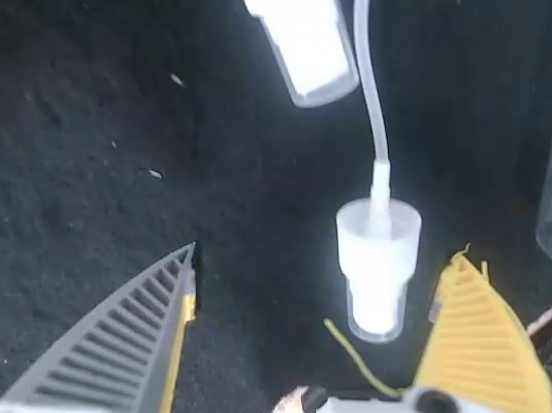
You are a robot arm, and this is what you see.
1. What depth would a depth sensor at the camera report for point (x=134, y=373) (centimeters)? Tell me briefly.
Maybe 8.9 cm.
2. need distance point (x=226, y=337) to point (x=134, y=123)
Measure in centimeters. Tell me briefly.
roughly 8.4 cm
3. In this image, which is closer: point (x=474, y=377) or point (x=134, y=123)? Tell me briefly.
Going with point (x=474, y=377).
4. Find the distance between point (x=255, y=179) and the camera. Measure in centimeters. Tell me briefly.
14.8 cm.
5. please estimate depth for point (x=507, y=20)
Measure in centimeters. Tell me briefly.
That's 13.2 cm.
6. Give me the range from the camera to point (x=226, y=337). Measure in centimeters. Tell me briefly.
17.1 cm from the camera.
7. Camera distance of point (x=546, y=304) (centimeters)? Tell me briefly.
Somewhere near 16.8 cm.
